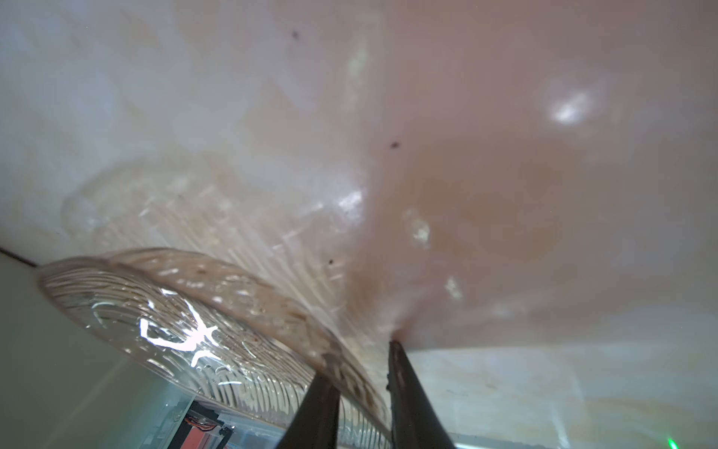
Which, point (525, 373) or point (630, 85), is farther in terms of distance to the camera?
point (525, 373)

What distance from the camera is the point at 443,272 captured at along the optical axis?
2.55 inches

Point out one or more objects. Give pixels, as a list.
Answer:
- glass plate [174, 318]

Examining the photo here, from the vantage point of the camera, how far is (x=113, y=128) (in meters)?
0.060

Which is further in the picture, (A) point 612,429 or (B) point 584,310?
(A) point 612,429

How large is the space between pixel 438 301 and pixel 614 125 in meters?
0.052

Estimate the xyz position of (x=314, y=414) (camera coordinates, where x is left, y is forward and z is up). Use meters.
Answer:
(0.012, 0.065, -0.048)

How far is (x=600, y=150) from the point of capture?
0.039 metres

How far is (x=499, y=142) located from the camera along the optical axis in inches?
1.66

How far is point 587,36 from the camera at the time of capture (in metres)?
0.032

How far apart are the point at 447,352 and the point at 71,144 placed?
0.418ft

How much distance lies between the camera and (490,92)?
1.50 inches

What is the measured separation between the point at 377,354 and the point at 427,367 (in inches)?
0.79

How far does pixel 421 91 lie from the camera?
0.040 m

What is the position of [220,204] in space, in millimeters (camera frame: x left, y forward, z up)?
(38, 68, 3)

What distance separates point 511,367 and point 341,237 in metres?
0.072

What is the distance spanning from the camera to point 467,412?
0.117m

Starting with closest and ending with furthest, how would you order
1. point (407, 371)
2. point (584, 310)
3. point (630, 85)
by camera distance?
point (630, 85) → point (584, 310) → point (407, 371)
